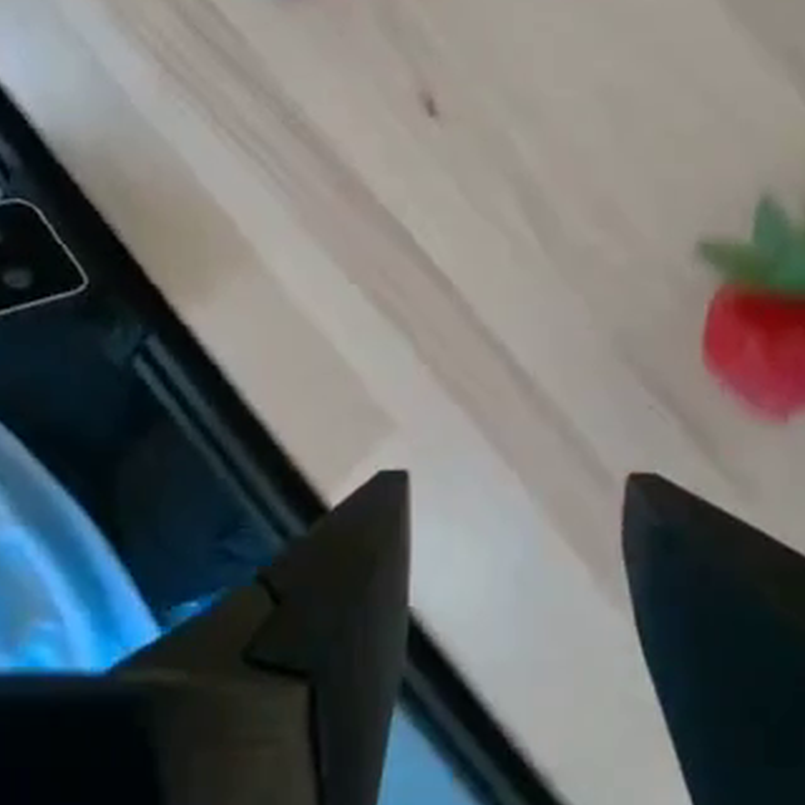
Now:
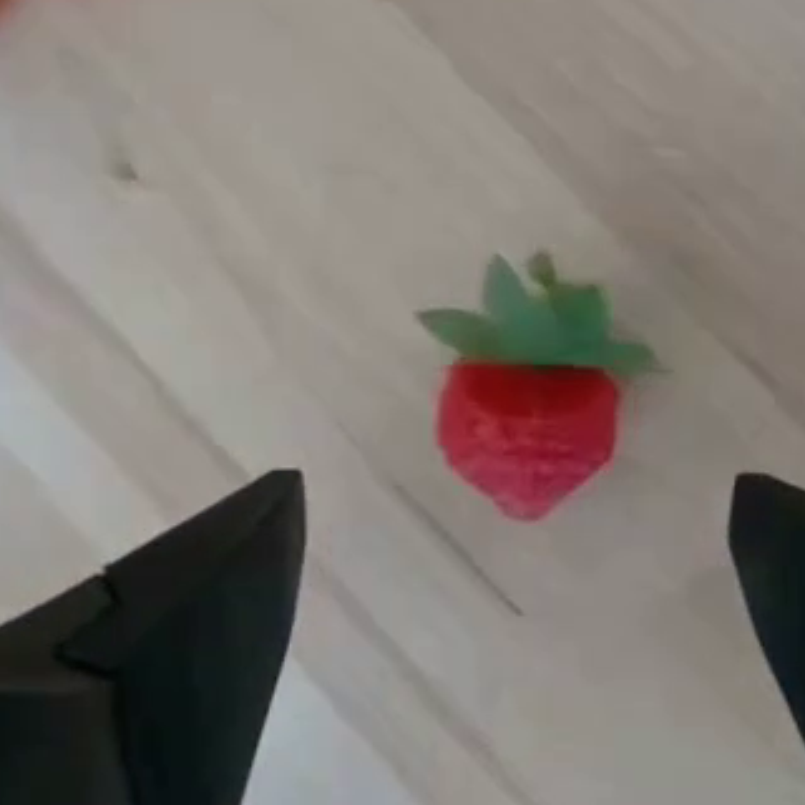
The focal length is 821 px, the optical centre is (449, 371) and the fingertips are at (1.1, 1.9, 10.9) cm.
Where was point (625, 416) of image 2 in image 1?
out of view
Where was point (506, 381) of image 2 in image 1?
[773, 306]
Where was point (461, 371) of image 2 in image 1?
[731, 294]
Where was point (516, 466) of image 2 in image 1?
[775, 379]
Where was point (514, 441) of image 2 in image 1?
[775, 357]
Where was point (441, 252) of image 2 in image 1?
[711, 185]
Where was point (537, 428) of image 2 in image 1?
[797, 348]
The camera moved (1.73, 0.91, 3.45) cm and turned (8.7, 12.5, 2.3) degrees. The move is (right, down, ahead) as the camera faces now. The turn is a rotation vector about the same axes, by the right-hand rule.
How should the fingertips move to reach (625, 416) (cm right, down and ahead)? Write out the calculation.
In image 1: out of view, so can't triangulate
Depth by eye ≈ 15.6 cm
Right of the camera = (x - centre x) · depth / focal length = (625 - 449) · 15.6 / 821 = 3.3 cm
Down from the camera = (y - centre y) · depth / focal length = (416 - 371) · 15.6 / 821 = 0.9 cm
From the fingertips = (right, down, depth) - fingertips = (3.3, 0.9, 15.6) - (1.1, 1.9, 10.9) = (2.2, -1.0, 4.7) cm
Between the fingers? no
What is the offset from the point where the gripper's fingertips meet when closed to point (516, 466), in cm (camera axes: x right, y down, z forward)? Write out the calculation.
In image 1: (775, 379)
Lens distortion: small
Without the rotation = (775, 379) rotated by (-8.7, -12.5, -2.3) degrees = (586, 492)
Disparity in x = 586 - 516 = 70 px
Pixels from centre = 586 - 449 = 137 px
Depth = (focal length · move right - pixels from centre · move ahead) / disparity = (821 · 1.73 - 137 · 3.45) / 70 = (1420.33 - 472.65) / 70 = 947.68 / 70 = 13.5 cm
Right of the camera = (x - centre x) · depth / focal length = (516 - 449) · 13.5 / 821 = 1.1 cm
Down from the camera = (y - centre y) · depth / focal length = (466 - 371) · 13.5 / 821 = 1.6 cm
From the fingertips = (right, down, depth) - fingertips = (1.1, 1.6, 13.5) - (1.1, 1.9, 10.9) = (0.0, -0.3, 2.6) cm
Between the fingers? no
